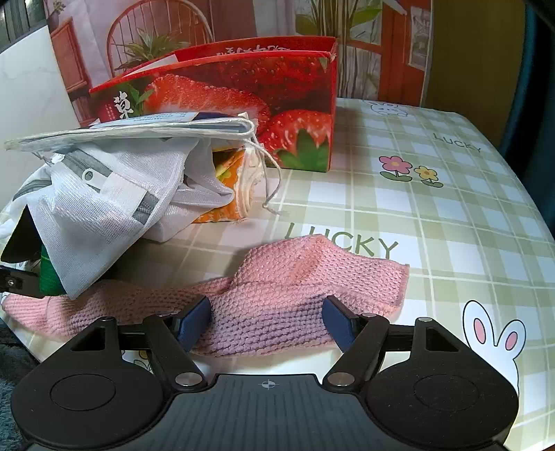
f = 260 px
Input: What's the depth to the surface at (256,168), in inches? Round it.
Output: roughly 9 in
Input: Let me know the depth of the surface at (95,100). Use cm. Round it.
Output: roughly 26 cm
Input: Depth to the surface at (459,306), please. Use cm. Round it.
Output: roughly 15 cm
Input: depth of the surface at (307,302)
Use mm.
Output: roughly 136 mm
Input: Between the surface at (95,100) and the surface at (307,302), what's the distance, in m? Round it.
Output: roughly 0.36 m
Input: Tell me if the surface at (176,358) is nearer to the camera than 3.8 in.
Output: yes
